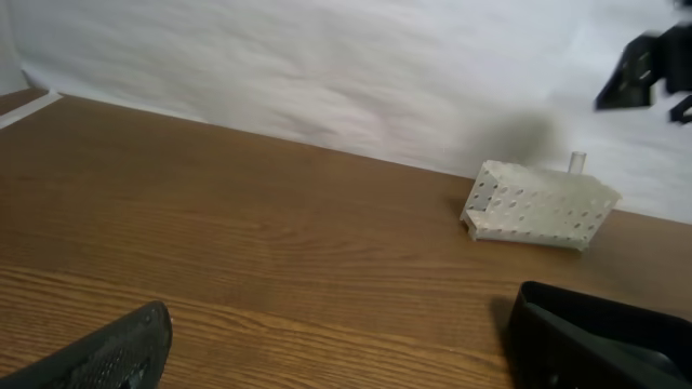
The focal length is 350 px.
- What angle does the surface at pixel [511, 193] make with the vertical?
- 1 deg
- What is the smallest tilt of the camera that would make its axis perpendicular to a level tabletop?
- 60 deg
